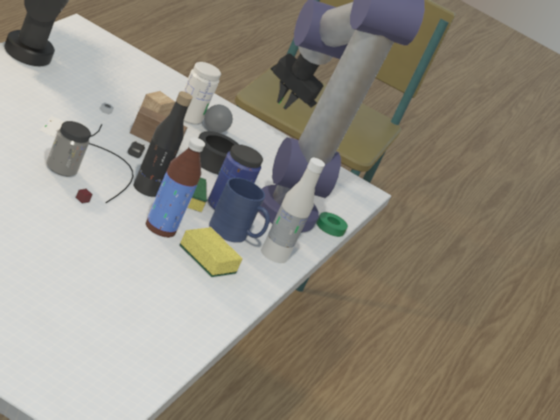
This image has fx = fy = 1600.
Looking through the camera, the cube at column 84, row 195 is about 3.16 m away.
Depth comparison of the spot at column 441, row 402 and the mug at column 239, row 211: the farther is the spot at column 441, row 402.
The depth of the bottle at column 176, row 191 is 3.14 m.
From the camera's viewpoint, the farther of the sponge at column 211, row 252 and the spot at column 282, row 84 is the spot at column 282, row 84.
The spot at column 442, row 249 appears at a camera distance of 5.35 m.
